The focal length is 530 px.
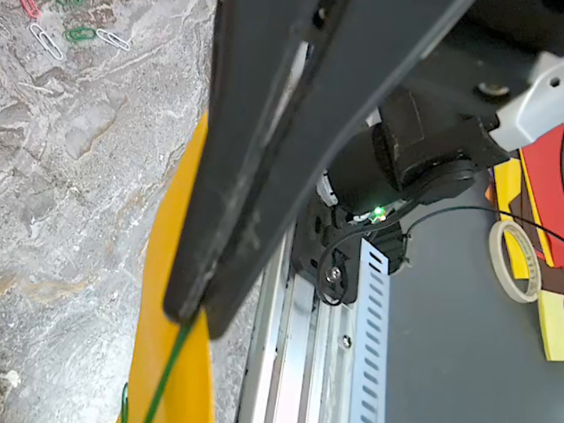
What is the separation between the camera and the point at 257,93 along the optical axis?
3.30 inches

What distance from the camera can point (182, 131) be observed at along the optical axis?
38.2cm

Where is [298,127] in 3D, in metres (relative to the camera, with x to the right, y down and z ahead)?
(0.002, -0.012, 0.084)

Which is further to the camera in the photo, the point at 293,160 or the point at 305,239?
the point at 305,239

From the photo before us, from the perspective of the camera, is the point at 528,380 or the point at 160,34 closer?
the point at 160,34

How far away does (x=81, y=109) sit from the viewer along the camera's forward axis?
12.71 inches

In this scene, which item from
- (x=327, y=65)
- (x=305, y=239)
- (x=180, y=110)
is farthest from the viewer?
(x=305, y=239)

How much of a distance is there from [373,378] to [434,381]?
85 millimetres

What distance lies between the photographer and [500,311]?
641 mm

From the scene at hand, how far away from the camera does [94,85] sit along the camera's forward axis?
336mm

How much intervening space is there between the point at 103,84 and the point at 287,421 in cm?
24.9

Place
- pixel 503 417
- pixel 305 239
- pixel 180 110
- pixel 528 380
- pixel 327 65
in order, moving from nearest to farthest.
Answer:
pixel 327 65 → pixel 180 110 → pixel 305 239 → pixel 503 417 → pixel 528 380

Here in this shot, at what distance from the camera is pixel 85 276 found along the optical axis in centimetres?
29.1

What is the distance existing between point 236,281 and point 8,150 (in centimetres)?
23.8

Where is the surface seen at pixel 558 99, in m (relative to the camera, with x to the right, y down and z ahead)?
(0.161, -0.064, 0.355)

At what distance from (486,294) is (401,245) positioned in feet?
0.497

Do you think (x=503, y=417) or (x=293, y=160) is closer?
(x=293, y=160)

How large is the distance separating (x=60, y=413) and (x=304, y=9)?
0.248m

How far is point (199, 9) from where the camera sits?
1.442 feet

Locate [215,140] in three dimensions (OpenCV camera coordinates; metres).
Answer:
(-0.012, -0.011, 0.087)

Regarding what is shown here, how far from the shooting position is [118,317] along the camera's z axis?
0.297 m

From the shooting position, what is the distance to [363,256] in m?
0.491
